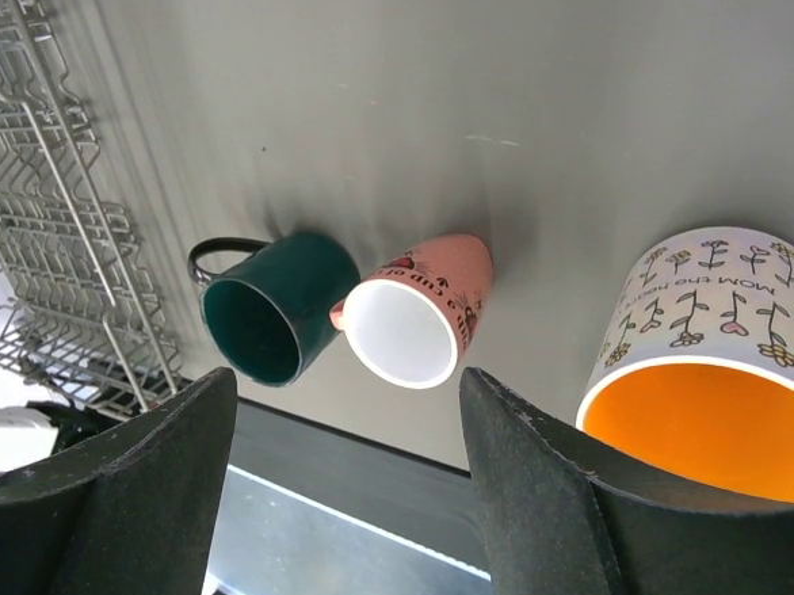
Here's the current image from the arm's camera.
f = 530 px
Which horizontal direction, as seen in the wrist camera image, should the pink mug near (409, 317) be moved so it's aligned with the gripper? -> Left
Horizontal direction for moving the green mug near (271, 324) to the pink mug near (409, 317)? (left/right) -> Right
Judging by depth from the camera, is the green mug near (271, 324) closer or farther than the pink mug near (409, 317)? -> Farther
